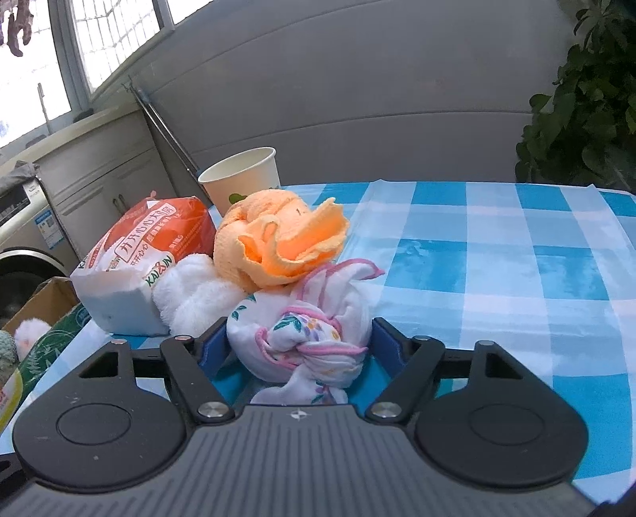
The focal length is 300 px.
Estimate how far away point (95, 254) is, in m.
0.194
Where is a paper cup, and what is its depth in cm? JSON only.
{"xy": [243, 179], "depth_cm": 21.7}
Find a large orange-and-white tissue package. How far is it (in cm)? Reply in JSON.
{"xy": [135, 271], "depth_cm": 18.2}
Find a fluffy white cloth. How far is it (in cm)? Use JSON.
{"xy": [191, 294], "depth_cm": 16.8}
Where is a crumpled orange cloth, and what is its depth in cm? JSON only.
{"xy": [278, 239], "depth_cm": 14.1}
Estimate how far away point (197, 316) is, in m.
0.151
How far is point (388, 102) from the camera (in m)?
0.613
